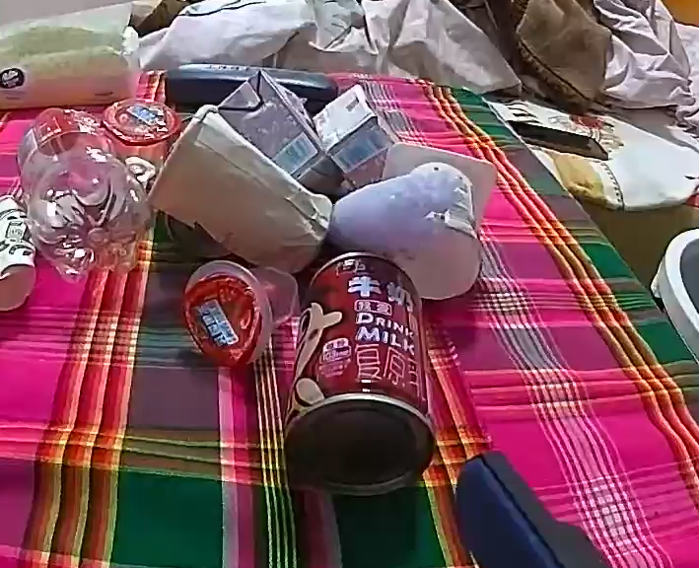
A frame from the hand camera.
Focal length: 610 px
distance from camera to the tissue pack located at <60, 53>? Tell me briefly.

Close to 43.6cm.

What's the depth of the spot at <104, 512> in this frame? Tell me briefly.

I'd say 18.2cm.

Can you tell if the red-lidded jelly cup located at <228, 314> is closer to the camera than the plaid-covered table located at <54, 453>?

nope

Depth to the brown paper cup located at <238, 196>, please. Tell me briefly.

That's 27.2cm.

